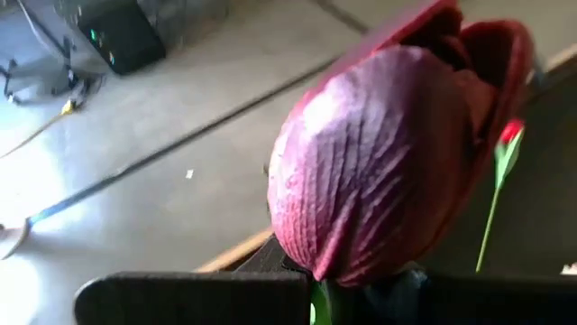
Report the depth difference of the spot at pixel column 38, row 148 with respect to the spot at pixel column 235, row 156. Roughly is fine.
0.4 m
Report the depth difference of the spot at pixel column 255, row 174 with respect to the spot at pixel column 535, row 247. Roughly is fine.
1.3 m
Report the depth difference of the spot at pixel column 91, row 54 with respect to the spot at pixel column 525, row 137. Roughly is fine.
2.2 m
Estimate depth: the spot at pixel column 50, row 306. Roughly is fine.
1.5 m
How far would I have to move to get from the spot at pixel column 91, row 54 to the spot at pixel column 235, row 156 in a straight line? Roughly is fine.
2.1 m
